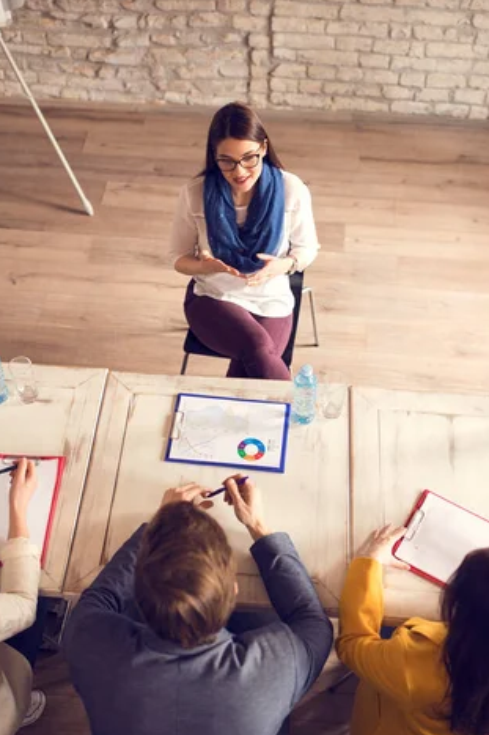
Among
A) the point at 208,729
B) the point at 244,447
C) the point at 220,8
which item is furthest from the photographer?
the point at 220,8

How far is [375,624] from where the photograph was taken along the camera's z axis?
1890 mm

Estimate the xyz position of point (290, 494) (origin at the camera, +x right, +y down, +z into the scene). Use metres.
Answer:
(0.13, 0.36, 2.14)

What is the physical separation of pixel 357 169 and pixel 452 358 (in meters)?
1.32

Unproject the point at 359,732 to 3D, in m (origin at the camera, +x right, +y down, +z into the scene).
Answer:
(0.31, 0.98, 2.05)

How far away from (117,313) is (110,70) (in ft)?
5.24

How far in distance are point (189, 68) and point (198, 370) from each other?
1860 mm

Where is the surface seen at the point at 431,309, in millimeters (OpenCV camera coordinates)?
(888, -276, 3641)

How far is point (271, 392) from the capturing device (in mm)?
2384

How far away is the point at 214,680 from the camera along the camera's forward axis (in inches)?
60.6

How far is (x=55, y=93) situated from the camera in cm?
453

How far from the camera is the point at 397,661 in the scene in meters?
1.76

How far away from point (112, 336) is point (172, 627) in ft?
7.27

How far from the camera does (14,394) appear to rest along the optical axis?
2.38 metres

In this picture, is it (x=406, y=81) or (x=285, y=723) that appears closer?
(x=285, y=723)

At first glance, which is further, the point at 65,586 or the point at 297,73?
the point at 297,73

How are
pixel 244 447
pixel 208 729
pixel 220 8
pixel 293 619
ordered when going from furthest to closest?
pixel 220 8, pixel 244 447, pixel 293 619, pixel 208 729

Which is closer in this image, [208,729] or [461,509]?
[208,729]

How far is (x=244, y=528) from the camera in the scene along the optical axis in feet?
6.83

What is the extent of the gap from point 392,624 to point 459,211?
2.63 metres

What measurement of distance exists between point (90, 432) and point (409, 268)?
210cm

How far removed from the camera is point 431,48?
13.3ft

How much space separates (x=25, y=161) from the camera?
14.1ft
